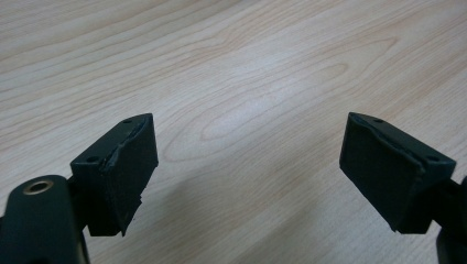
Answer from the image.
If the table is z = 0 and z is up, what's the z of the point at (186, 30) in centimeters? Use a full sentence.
Measured up from the table, the point at (186, 30) is at 0.0 centimeters.
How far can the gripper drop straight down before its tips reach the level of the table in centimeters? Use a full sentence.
To bring its tips level with the table, the hand must descend 1.9 centimeters.
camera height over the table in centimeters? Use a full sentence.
The lens's height over the table is 11.2 centimeters.
